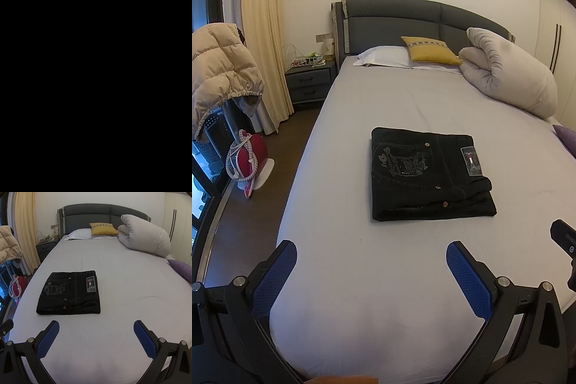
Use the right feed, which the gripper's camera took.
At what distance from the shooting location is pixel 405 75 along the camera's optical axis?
0.886 metres

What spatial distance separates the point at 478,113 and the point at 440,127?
0.282 m

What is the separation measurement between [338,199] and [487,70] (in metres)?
1.150

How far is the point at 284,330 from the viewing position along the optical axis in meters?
0.181

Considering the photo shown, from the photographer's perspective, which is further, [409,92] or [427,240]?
[409,92]

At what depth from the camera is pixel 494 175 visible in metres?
0.413

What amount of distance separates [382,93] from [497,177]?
554 millimetres

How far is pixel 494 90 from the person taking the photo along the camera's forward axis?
29.55 inches

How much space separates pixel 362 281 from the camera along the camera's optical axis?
249mm

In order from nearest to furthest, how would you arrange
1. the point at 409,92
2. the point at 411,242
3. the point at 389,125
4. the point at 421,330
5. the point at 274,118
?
the point at 421,330, the point at 411,242, the point at 389,125, the point at 409,92, the point at 274,118

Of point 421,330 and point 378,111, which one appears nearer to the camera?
point 421,330

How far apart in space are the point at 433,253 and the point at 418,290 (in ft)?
0.220

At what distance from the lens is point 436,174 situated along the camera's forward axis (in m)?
0.370

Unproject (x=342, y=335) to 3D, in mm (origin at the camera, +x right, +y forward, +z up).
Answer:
(-56, 192, -203)

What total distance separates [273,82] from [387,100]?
3.673ft

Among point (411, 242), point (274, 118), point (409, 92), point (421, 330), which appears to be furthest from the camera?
point (274, 118)

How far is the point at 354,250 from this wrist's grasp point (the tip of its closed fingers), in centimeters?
16.5

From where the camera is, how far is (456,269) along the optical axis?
103mm

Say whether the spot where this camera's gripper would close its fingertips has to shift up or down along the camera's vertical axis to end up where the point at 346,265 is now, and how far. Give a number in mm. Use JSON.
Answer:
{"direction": "down", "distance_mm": 79}

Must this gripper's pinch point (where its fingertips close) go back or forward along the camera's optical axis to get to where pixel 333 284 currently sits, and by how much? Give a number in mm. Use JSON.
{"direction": "forward", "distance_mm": 112}

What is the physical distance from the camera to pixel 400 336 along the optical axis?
196mm

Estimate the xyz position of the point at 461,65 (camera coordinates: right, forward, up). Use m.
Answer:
(0.614, 1.060, 0.979)

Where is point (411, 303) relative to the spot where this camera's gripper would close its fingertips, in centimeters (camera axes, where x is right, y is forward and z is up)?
(5.1, 10.0, -12.9)

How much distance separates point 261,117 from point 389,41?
4.103 feet

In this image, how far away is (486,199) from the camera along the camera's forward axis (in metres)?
0.341

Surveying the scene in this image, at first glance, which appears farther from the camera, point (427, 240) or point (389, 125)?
point (389, 125)

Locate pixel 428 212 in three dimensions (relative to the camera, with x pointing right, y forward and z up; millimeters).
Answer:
(77, 309, -35)
